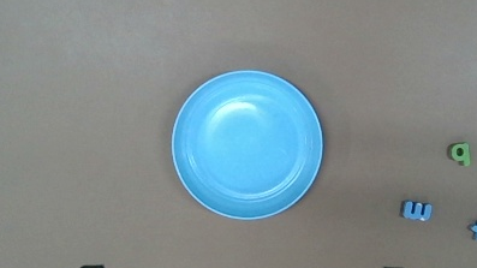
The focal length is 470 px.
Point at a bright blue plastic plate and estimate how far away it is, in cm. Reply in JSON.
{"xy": [246, 130], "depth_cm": 63.5}
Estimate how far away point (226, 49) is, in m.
0.631
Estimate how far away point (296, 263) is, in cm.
65.7
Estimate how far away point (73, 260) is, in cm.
65.2
